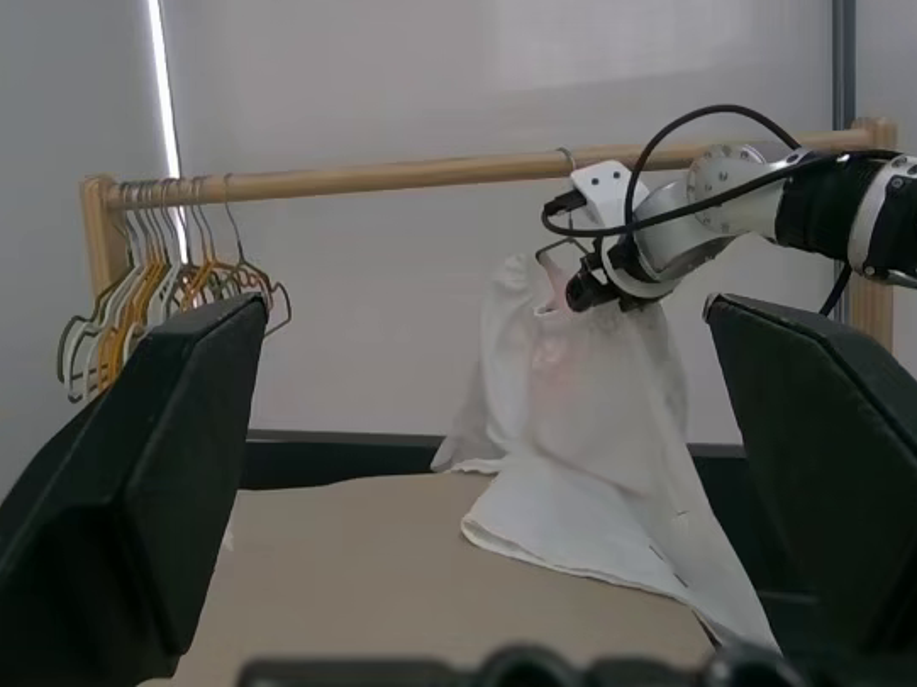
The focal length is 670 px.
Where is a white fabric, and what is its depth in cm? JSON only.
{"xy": [577, 407], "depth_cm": 62.4}
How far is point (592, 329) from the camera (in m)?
0.604
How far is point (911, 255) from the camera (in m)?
0.330
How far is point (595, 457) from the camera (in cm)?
61.2
